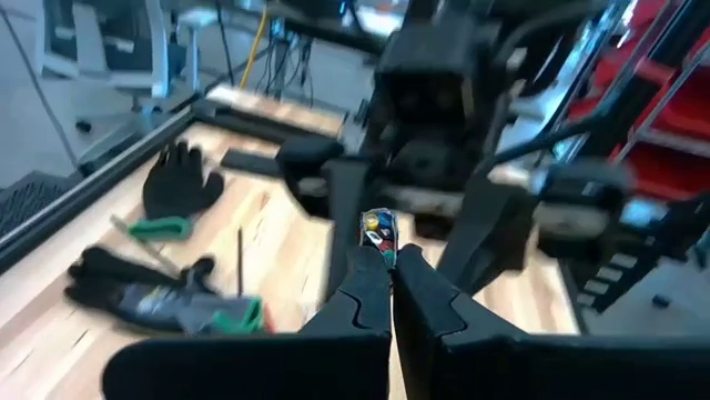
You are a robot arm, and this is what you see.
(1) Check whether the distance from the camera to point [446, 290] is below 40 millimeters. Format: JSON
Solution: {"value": false}
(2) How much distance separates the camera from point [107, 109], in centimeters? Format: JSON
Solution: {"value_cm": 212.1}
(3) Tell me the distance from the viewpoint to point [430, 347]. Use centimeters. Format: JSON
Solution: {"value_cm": 6.5}
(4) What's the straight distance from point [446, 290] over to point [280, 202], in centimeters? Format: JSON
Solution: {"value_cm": 53.9}
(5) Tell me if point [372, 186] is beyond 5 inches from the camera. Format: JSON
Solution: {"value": true}
